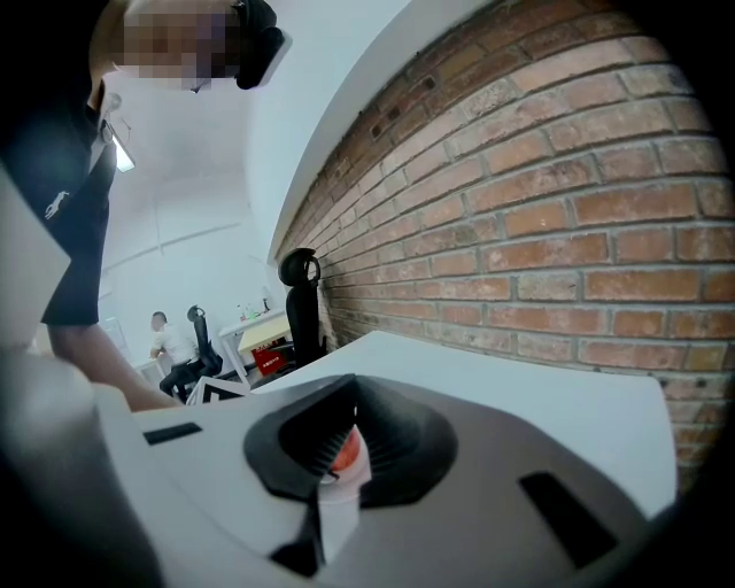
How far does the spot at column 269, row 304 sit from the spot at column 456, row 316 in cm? 229.8 centimetres.
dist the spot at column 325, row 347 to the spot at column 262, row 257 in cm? 186.0 centimetres.
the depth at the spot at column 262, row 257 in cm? 211.2 centimetres.
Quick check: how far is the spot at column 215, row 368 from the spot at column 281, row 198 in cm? 196.3 centimetres.
